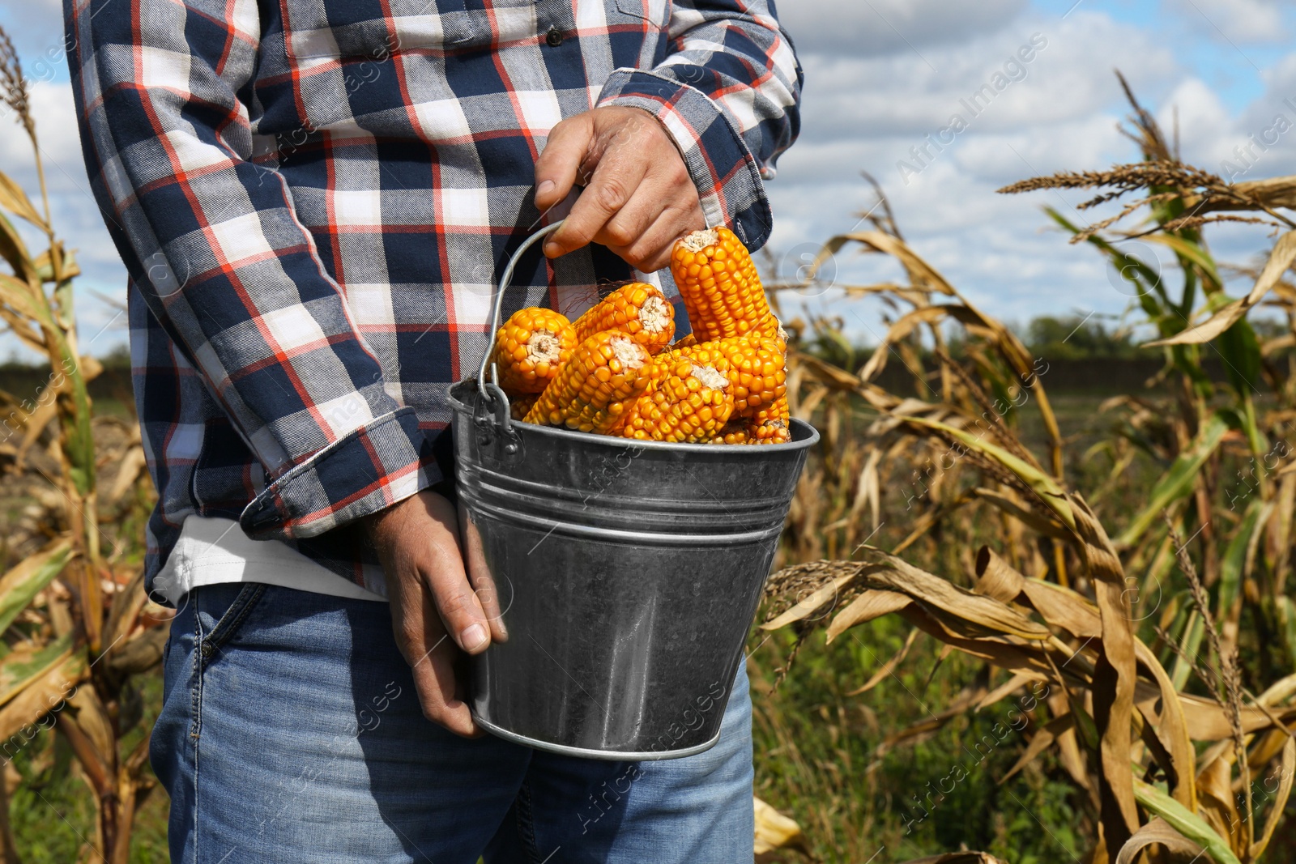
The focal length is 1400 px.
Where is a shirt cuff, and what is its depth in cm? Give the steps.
Pixel: (345, 479)
Endpoints: (244, 531), (428, 440)
Apparent span = √((428 - 244)² + (531 - 440)²) = 205 px
Real span ≈ 14.0 cm
Depth = focal length · real span / apparent span = 1400 · 14.0 / 205 = 95.6 cm
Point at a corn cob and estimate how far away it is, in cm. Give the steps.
Pixel: (595, 385)
Endpoints: (529, 423), (641, 346)
Apparent span = √((641 - 529)² + (423 - 346)²) = 136 px
Real span ≈ 8.8 cm
Depth = focal length · real span / apparent span = 1400 · 8.8 / 136 = 90.6 cm
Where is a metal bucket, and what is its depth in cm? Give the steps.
Pixel: (613, 574)
Endpoints: (535, 236), (652, 757)
Apparent span = √((652 - 535)² + (757 - 236)²) = 534 px
Real span ≈ 36.2 cm
Depth = focal length · real span / apparent span = 1400 · 36.2 / 534 = 94.9 cm
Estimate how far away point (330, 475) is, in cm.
95.2
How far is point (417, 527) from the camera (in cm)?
96.6
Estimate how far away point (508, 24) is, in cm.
104.3
